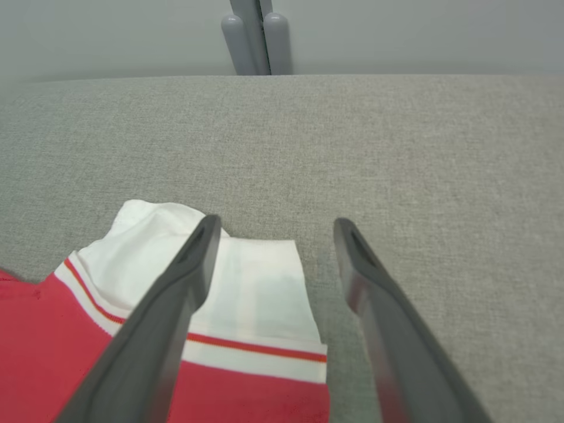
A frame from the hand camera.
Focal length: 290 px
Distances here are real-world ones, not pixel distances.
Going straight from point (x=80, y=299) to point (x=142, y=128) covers 13.4 centimetres.
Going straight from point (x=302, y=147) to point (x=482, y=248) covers 12.2 centimetres.
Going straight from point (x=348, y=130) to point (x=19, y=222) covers 23.9 centimetres.
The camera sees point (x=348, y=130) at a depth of 19.9 centimetres.
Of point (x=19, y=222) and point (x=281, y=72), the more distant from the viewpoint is point (x=281, y=72).
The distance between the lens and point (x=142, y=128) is 22.2 centimetres.
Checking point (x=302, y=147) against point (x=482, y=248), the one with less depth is point (x=482, y=248).
